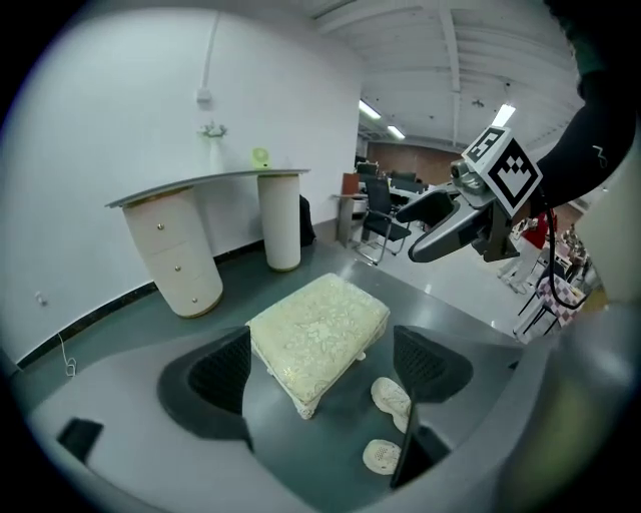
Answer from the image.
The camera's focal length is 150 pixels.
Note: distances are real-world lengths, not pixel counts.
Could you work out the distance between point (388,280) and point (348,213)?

About 46.5 in.

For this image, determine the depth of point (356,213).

Maybe 80.8 in.

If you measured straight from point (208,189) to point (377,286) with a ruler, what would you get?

approx 60.0 in

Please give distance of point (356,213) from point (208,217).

About 68.4 in.

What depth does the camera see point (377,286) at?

That's 45.8 in.

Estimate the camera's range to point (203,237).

Its depth is about 29.9 in.

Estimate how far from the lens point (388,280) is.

48.8 in.

